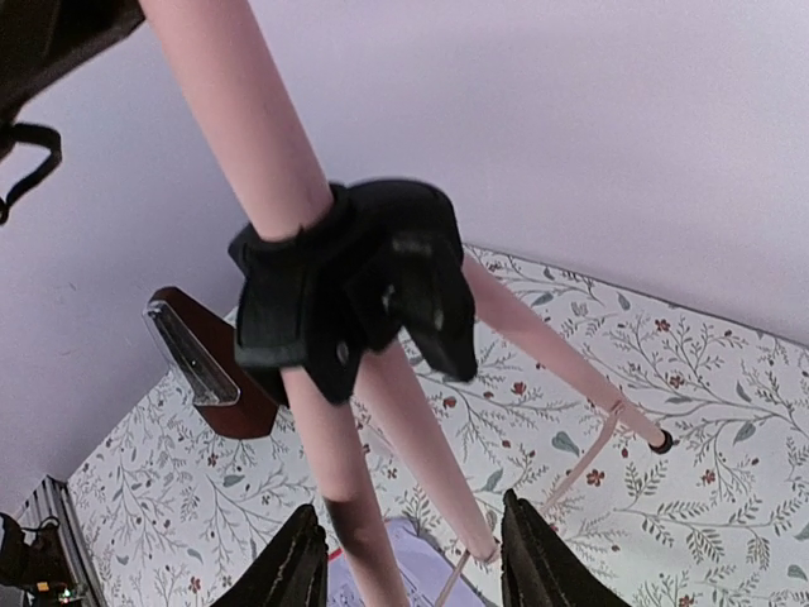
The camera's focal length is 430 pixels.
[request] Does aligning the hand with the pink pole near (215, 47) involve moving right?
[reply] No.
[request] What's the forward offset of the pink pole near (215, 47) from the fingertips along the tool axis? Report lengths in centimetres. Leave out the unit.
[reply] 1
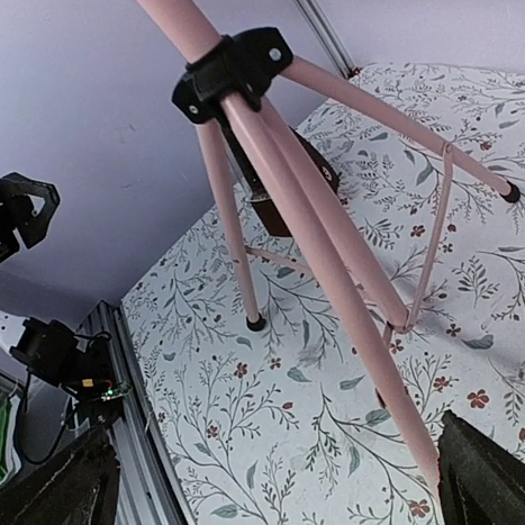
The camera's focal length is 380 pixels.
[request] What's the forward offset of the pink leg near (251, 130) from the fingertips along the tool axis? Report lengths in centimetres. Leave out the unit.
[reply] 9
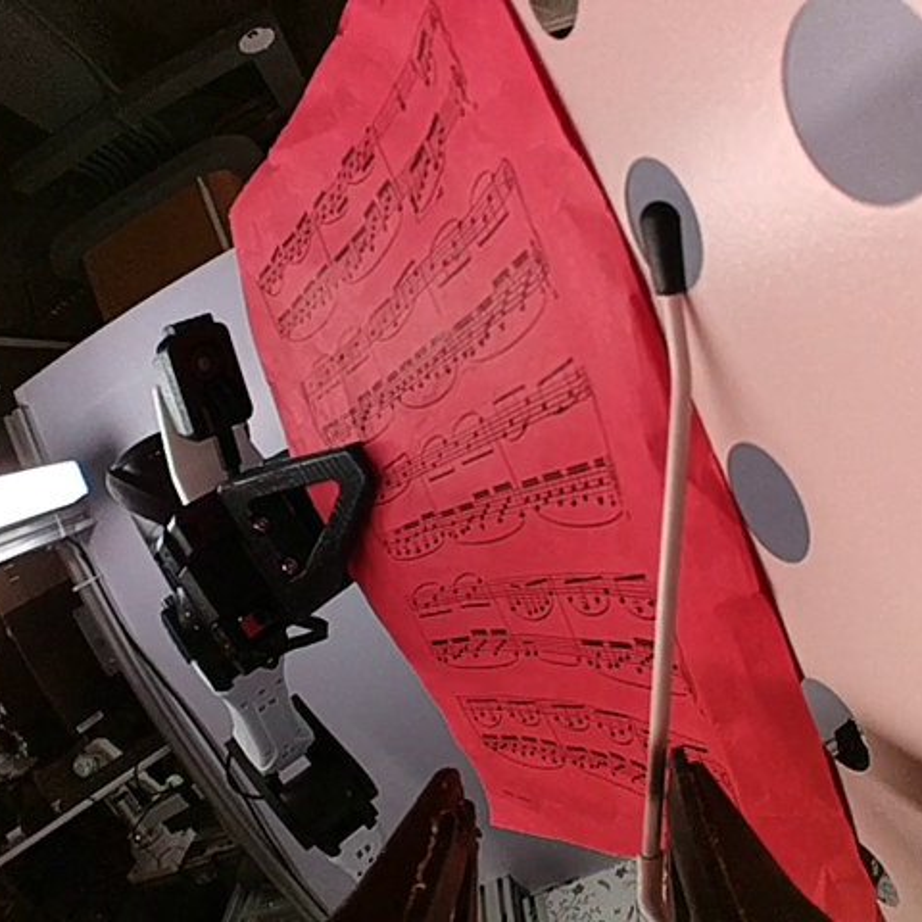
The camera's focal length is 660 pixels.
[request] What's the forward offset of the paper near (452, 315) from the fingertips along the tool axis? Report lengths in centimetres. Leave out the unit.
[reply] 10
